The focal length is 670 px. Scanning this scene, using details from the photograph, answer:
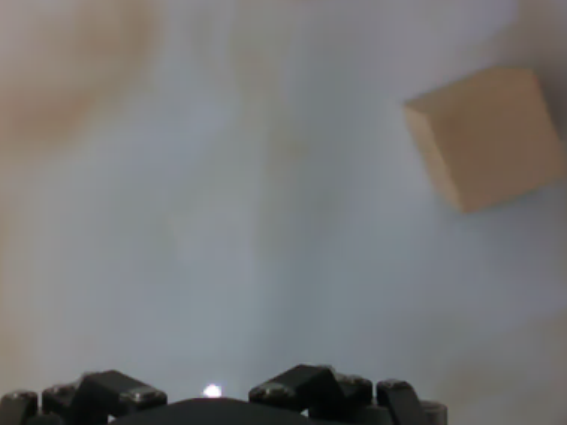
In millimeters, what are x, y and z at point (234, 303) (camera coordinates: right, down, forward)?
(-32, 58, 436)

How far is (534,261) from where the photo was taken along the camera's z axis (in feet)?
1.445

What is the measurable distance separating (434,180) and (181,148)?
0.154 meters

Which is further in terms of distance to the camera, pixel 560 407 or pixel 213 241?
pixel 560 407

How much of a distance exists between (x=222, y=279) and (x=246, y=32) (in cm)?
15.4

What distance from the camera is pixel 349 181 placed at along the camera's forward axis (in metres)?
0.421

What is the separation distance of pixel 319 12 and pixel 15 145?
0.659 feet

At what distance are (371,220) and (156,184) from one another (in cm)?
13.6

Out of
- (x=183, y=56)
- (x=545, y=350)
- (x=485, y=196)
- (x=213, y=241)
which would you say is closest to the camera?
(x=485, y=196)

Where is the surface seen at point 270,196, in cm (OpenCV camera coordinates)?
(-0.8, -1.0, 42.0)

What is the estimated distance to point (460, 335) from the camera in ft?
1.475

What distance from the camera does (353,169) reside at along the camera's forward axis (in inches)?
16.50

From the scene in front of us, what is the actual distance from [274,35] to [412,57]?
8.2 centimetres

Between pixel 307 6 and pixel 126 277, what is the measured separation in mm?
201

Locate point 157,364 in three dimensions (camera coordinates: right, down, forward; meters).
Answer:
(-0.083, 0.100, 0.443)

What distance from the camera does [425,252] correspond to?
43.5 centimetres

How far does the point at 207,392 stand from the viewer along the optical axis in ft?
1.472

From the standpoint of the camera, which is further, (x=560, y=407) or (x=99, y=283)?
(x=560, y=407)

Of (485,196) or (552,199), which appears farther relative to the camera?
(552,199)

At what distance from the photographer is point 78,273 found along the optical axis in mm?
425

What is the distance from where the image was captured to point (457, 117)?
1.180 feet

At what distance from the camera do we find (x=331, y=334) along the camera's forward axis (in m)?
0.444

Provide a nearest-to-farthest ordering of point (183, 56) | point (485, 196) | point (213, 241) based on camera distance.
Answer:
point (485, 196), point (183, 56), point (213, 241)
